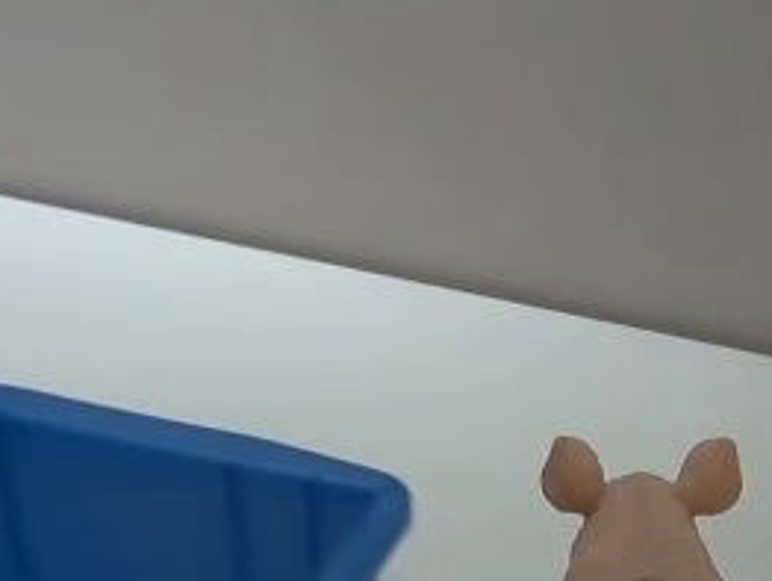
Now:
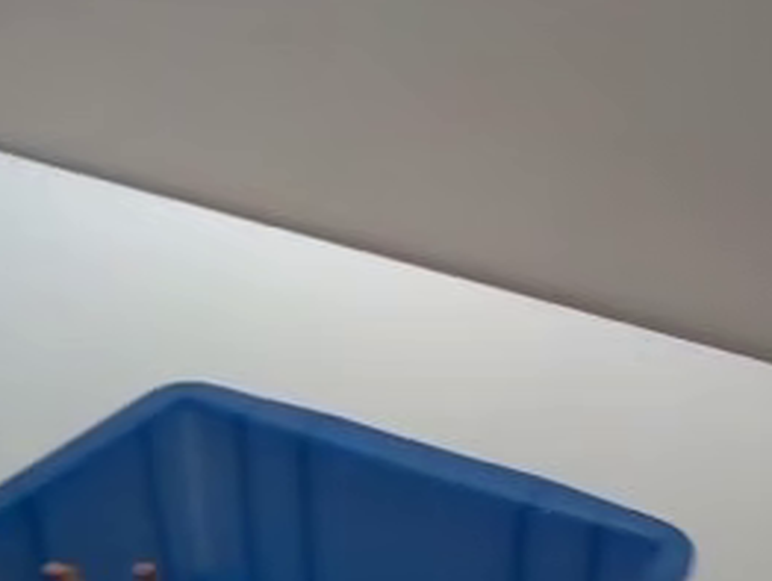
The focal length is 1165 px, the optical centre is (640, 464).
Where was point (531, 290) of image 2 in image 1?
[276, 243]
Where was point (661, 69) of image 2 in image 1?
[385, 4]
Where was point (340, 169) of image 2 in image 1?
[55, 123]
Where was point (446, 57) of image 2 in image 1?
out of view
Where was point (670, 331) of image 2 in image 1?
[424, 277]
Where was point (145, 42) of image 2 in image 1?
out of view
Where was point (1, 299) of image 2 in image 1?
out of view
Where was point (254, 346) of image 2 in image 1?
out of view
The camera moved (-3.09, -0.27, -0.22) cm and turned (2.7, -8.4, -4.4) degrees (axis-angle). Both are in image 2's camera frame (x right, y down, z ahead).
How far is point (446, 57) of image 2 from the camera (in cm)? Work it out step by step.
Same point in image 1: out of view, so can't triangulate
Estimated depth: about 56.9 cm
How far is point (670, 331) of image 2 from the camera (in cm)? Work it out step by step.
Same point in image 1: (424, 277)
Lens distortion: small
Corrected for the turn = (424, 277) rotated by (-2.7, 8.4, 4.4) degrees = (610, 326)
Parallax in x = 610 - 670 = -60 px
Pixels from centre = 610 - 640 = -30 px
Depth = (focal length * move right - pixels from centre * move ahead) / parallax = (1165 * (-3.09) - (-30) * (-0.22)) / (-60) = (-3599.85 - 6.6) / (-60) = -3606.45 / (-60) = 60.1 cm
